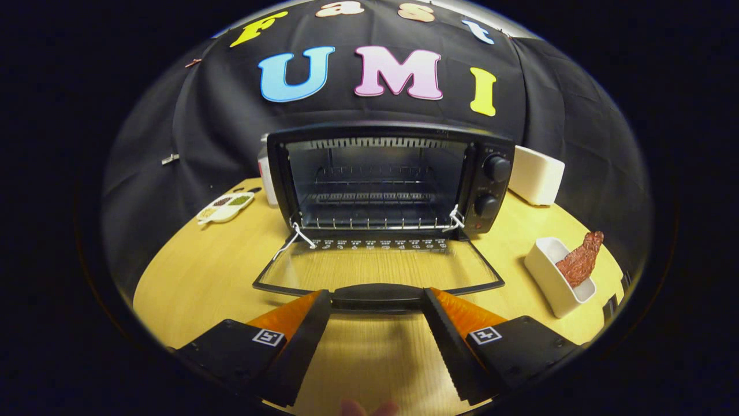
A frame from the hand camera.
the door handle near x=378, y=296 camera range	15 cm
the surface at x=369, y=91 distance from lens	56 cm
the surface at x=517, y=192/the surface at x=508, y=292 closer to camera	the surface at x=508, y=292
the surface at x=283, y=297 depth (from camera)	19 cm
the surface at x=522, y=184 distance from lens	42 cm
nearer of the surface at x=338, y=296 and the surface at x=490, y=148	the surface at x=338, y=296
